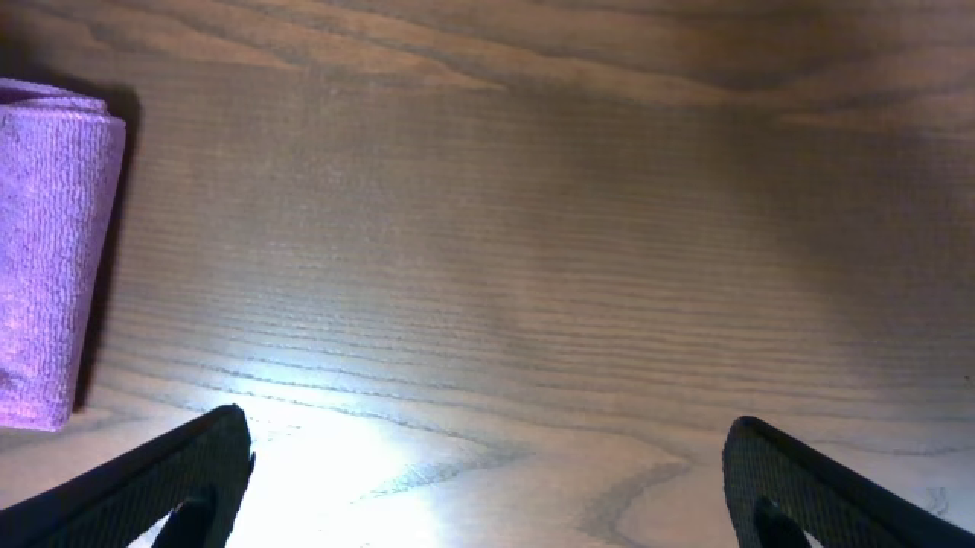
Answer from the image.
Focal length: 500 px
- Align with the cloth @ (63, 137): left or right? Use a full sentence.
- Relative to the gripper, the cloth @ (63, 137) is on the left.
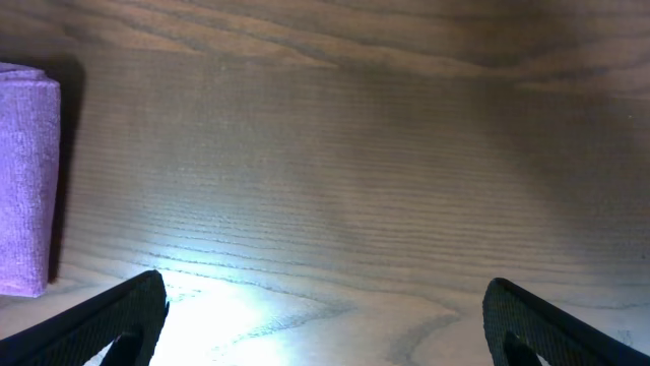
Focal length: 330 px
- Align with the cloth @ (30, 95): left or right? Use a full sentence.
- Relative to the gripper, the cloth @ (30, 95) is on the left.
